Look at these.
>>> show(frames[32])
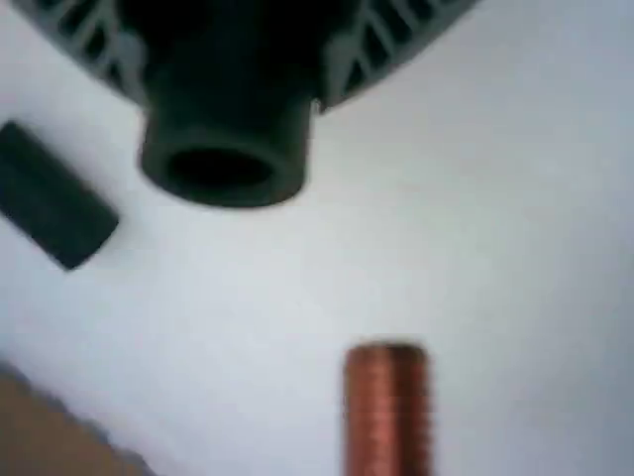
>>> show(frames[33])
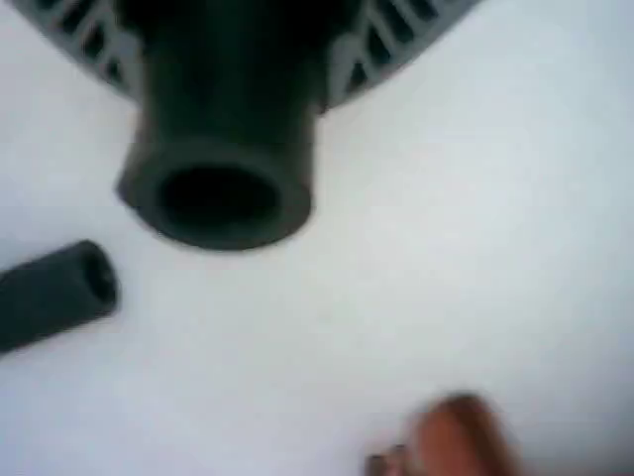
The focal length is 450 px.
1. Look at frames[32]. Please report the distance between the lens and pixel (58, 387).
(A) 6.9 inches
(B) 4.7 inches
A
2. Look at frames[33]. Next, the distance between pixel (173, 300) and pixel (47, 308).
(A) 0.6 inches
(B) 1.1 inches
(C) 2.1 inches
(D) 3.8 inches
C
